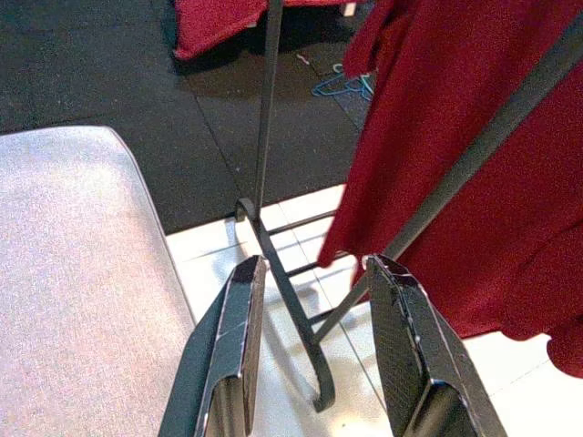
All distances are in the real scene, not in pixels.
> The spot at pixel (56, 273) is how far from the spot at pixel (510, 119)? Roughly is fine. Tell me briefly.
507mm
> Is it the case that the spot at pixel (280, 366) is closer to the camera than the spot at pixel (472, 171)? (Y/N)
N
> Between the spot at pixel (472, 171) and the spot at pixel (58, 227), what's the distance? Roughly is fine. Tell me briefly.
504mm or so.
